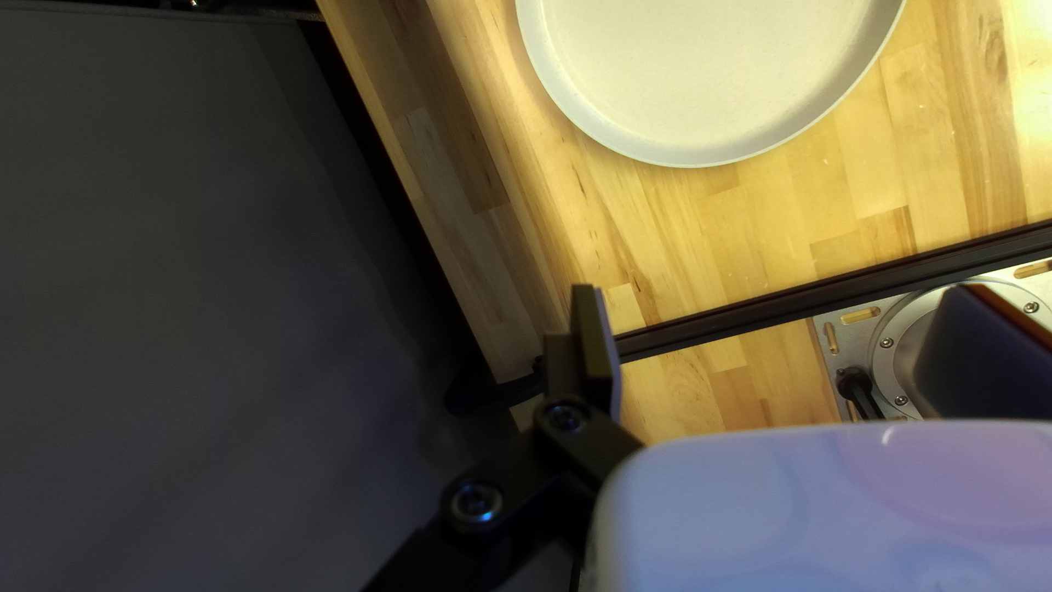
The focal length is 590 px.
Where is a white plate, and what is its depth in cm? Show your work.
Location: (701, 78)
Edge pixels: (542, 84), (856, 84)
Span in pixels = 856 - 542 = 314 px
Physical span ~ 21.4 cm
Distance = focal length * physical span / span in pixels = 590 * 21.4 / 314 = 40.2 cm
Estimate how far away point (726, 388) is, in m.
0.517
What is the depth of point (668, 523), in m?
0.069
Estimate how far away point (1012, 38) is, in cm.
37.6
